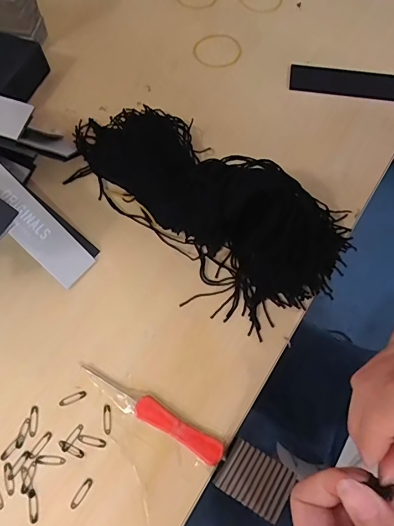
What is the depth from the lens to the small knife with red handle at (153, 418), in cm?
27.5
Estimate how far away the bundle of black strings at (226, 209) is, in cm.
32.2
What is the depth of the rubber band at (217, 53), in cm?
43.1
